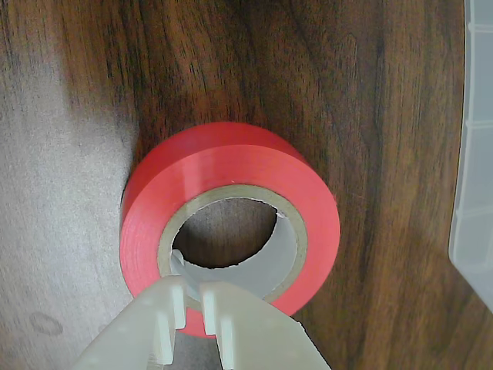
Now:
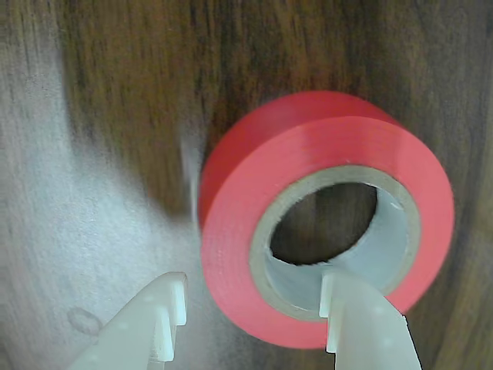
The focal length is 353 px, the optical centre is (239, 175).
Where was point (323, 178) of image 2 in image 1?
moved
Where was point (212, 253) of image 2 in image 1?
moved
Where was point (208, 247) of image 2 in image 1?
moved
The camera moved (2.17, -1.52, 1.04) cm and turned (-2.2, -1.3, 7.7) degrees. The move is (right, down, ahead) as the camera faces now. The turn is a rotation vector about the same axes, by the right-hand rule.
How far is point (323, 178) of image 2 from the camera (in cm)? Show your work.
Match in image 1: it moved, so can't triangulate
Depth ≈ 11.1 cm
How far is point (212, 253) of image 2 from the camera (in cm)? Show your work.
Match in image 1: it moved, so can't triangulate
Depth ≈ 11.7 cm
